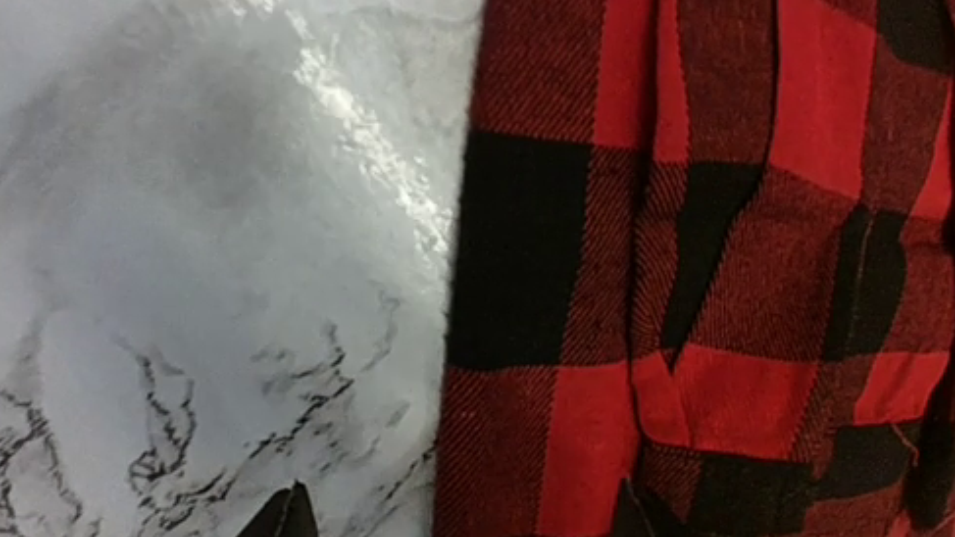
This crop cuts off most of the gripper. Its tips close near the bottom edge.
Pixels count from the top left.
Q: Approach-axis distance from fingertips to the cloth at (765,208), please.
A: roughly 4.0 cm
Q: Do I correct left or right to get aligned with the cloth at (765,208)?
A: right
